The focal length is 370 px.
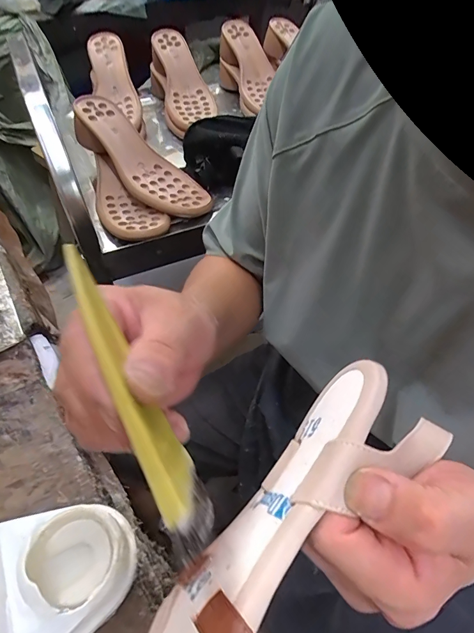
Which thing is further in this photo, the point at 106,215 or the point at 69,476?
the point at 106,215

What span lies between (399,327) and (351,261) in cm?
6.3

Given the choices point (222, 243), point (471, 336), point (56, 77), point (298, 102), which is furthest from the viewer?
point (56, 77)

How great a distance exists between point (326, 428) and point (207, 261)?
10.24 inches

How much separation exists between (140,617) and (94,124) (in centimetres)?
57.6

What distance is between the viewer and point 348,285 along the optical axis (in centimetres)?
30.4

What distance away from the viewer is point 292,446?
199 millimetres

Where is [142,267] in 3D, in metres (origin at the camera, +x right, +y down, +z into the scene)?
(-0.134, -0.069, 0.531)

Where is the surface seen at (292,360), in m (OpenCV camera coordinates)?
(0.057, 0.044, 0.379)

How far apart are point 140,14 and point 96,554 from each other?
177.3cm

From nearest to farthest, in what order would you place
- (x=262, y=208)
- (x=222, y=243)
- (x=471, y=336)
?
(x=471, y=336) < (x=262, y=208) < (x=222, y=243)

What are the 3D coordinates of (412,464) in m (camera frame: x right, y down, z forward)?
(0.084, 0.071, 0.179)

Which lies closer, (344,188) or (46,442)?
(344,188)

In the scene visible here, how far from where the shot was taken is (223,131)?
588mm

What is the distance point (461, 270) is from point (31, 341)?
1.441 feet

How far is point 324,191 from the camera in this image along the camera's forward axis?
28.7 centimetres

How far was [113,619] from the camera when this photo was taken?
0.282 meters

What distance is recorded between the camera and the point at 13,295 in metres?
0.478

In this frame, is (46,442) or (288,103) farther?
(46,442)

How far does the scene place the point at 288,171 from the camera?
0.977ft

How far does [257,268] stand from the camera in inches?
15.02

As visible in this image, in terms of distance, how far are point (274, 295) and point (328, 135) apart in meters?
0.154

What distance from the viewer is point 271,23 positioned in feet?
2.623
